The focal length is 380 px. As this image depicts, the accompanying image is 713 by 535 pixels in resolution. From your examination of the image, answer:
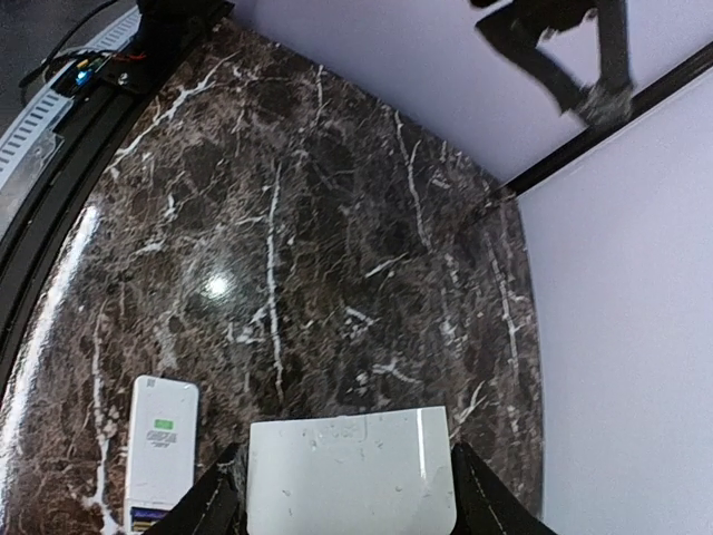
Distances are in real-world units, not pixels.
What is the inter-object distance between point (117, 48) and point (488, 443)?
2.386ft

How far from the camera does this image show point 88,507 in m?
0.211

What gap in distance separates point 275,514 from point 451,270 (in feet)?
1.668

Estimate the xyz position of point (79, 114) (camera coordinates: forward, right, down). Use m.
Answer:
(0.327, -0.294, -0.170)

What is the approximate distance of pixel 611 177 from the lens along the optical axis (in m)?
0.623

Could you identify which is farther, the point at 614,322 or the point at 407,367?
the point at 614,322

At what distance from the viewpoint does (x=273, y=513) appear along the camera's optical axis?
82 mm

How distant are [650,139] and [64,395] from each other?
3.119ft

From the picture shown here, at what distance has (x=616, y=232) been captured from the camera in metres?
0.580

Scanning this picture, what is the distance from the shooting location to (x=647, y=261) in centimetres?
50.8

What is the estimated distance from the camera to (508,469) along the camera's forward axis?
463 mm

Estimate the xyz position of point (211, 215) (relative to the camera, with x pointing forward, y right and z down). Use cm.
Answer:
(37.7, -14.0, -5.5)

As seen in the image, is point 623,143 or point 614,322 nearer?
point 614,322

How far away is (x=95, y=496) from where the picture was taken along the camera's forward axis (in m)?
0.219

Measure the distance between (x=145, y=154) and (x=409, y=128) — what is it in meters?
0.464

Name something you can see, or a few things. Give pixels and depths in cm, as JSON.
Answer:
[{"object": "cover", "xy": [351, 474], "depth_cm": 8.3}, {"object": "remote control", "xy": [159, 451], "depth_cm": 25.1}]

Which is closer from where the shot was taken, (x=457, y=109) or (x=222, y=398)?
(x=222, y=398)

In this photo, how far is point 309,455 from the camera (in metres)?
0.088
